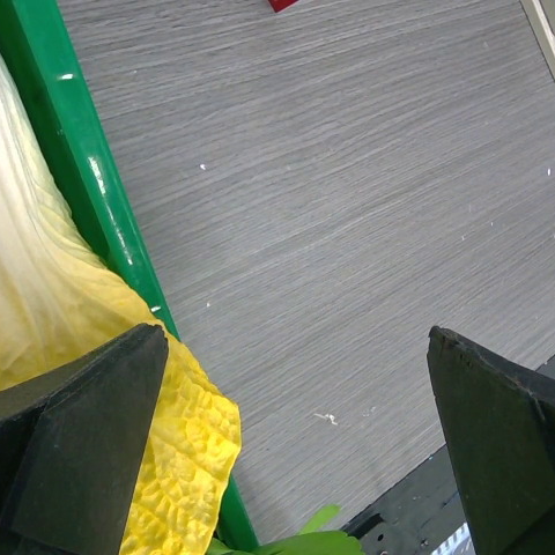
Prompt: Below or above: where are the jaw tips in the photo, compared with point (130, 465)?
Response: above

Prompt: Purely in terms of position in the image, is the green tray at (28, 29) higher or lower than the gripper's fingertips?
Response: higher

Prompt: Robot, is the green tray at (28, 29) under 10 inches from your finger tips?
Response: yes

